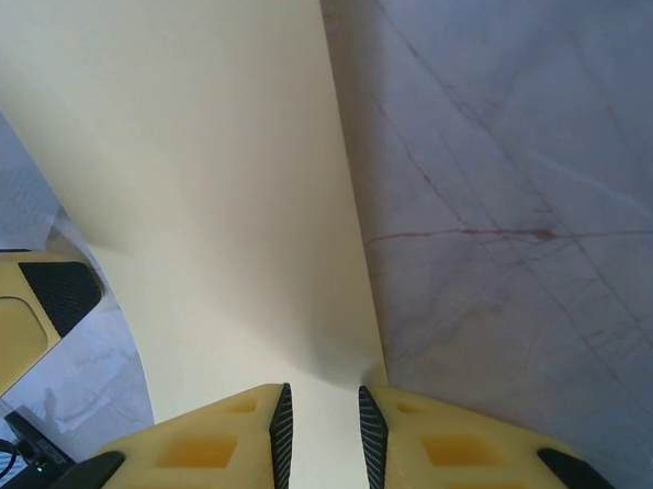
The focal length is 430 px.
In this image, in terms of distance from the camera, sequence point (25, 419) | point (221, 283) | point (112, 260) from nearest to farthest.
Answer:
1. point (221, 283)
2. point (112, 260)
3. point (25, 419)

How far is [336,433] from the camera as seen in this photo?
0.105 meters

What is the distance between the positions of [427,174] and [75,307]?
13.6 cm

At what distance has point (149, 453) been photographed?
0.064 meters

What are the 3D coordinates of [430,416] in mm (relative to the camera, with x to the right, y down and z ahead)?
(18, 29, 74)

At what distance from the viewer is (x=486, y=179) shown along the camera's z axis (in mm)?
56

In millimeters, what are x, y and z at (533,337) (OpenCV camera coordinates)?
(30, 14, 63)

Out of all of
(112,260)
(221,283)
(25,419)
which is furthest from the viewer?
(25,419)

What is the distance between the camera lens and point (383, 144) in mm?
62

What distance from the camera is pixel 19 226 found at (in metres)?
0.168

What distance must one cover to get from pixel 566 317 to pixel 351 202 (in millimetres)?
35

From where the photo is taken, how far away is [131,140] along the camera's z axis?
9.6cm

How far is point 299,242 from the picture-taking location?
80 mm

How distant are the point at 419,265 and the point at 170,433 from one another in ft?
0.159

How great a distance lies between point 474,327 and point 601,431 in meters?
0.023

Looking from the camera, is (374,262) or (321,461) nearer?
(374,262)

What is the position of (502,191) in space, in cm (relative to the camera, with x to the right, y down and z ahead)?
(2.3, -0.7, 5.6)

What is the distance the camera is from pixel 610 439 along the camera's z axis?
0.064m

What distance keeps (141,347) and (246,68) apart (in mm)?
116

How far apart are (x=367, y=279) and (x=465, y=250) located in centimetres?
1.9

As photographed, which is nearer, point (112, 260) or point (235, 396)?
point (235, 396)

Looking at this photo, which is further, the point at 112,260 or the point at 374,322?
the point at 112,260

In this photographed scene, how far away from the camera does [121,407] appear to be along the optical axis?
206 mm
